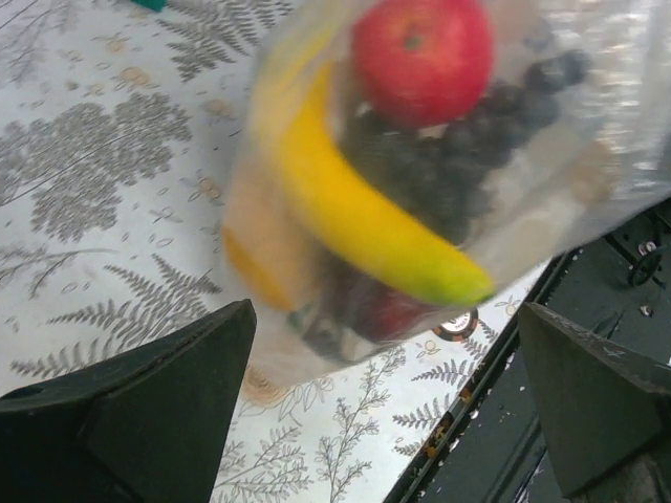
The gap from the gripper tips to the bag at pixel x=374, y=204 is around 1.5 in.
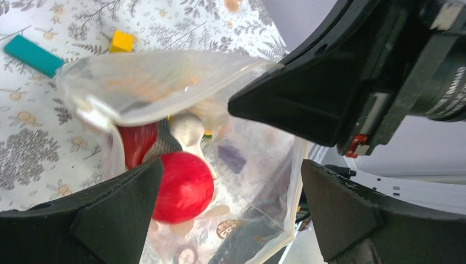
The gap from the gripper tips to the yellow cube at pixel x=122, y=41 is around 11.2 in.
